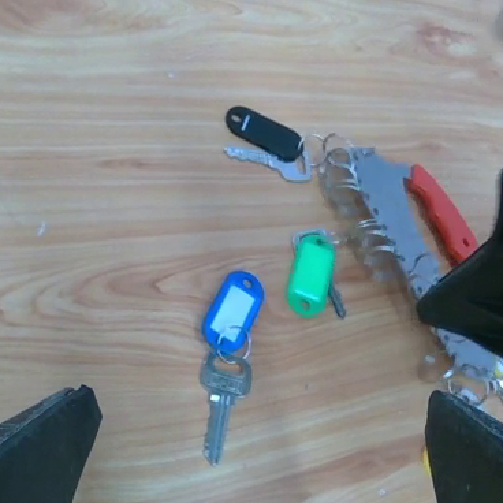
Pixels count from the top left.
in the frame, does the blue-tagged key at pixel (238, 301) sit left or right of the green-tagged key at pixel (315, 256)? Left.
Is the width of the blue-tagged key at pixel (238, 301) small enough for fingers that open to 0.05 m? Yes.
